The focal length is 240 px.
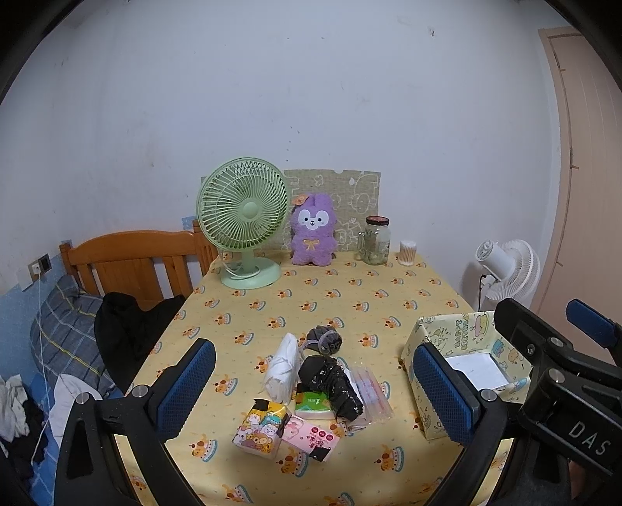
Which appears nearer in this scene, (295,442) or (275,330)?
(295,442)

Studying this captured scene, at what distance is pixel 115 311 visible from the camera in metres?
0.629

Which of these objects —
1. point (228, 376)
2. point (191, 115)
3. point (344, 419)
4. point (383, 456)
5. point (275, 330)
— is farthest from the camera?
point (191, 115)

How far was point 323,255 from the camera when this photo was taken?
2.319 ft

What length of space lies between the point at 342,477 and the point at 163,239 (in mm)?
865

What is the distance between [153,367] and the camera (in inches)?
13.13

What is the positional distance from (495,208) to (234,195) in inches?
38.65

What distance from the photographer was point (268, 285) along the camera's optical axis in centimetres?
61.6

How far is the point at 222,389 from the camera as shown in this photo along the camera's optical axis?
12.47 inches

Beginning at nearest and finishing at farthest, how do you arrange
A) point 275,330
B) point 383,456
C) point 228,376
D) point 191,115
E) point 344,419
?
point 383,456 → point 344,419 → point 228,376 → point 275,330 → point 191,115

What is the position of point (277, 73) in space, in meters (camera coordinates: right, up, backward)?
(-0.113, 0.623, -0.555)

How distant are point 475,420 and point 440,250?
2.989 feet

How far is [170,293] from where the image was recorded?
33.51 inches

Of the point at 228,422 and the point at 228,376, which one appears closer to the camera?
the point at 228,422

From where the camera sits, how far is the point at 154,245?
2.441 ft

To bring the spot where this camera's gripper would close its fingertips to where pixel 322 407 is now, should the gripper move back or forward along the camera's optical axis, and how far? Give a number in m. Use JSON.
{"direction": "forward", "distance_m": 0.141}

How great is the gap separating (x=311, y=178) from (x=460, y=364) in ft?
2.134

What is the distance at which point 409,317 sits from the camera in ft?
1.577

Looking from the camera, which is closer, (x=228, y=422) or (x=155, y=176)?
(x=228, y=422)

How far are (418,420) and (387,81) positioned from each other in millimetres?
890

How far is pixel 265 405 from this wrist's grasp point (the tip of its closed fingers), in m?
0.200

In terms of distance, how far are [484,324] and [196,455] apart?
0.467m

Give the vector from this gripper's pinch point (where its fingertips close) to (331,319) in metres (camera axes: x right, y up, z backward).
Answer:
(0.037, -0.062, -0.353)

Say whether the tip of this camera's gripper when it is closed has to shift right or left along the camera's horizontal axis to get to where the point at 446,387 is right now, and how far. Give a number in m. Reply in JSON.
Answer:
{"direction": "right", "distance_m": 0.051}

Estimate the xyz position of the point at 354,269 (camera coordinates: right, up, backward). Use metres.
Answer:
(0.119, 0.007, -0.694)

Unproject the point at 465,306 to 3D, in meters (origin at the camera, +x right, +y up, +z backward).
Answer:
(0.374, -0.085, -0.502)

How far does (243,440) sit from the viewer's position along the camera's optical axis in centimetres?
22.3
